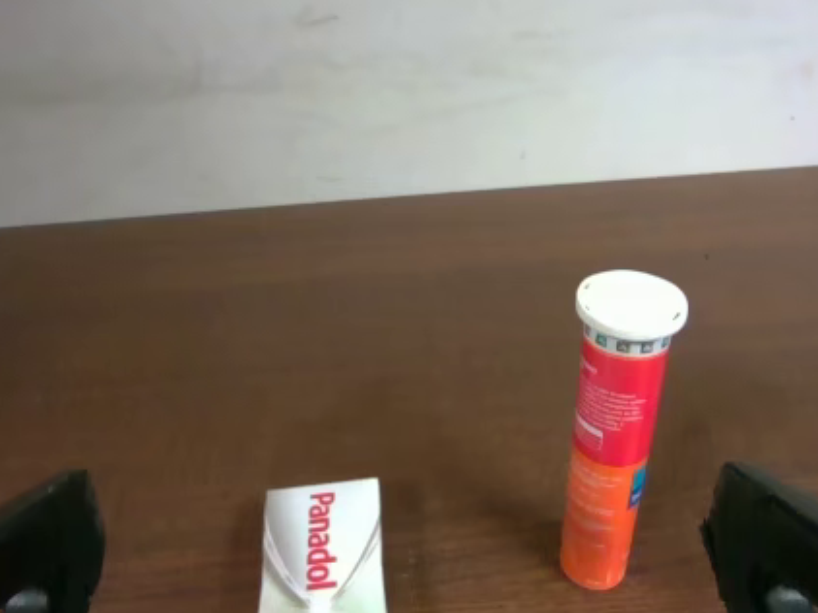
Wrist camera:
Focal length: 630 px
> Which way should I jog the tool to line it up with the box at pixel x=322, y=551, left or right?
left
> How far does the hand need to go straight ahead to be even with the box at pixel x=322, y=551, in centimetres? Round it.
10
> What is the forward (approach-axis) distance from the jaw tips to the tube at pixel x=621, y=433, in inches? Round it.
4
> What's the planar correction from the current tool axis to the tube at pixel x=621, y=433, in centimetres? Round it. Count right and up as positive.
[7, -7]
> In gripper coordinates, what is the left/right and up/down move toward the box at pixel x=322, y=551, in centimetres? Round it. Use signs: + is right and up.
[-3, -13]
